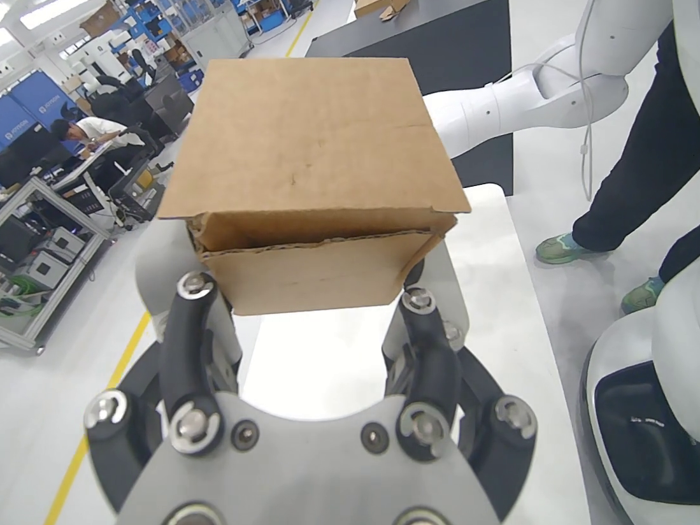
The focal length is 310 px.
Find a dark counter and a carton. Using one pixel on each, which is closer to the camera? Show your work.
Dark counter: pixel (440, 35), depth ≈ 97.8 cm
Carton: pixel (307, 171), depth ≈ 8.6 cm
Compare the depths: 8.6 < 97.8
Closer to the camera: carton
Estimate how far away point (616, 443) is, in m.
0.625
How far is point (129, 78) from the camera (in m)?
4.094
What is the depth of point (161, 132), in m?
4.245
